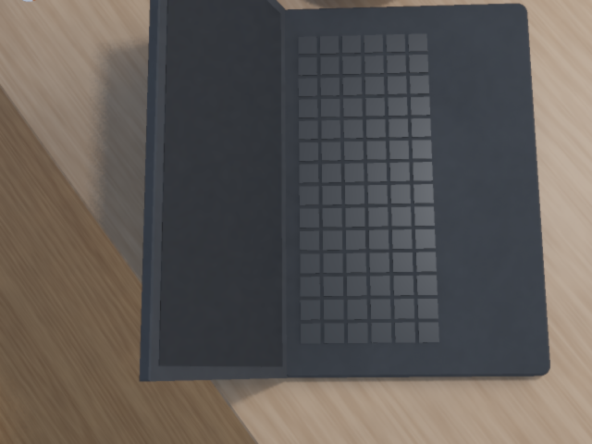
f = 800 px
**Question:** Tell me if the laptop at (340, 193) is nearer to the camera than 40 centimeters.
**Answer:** Nope

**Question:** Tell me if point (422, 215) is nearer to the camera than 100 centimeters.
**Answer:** Yep

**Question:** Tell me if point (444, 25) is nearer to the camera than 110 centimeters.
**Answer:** Yep

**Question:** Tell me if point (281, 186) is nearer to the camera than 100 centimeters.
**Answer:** Yep

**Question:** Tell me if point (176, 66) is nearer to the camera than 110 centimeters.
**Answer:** Yep

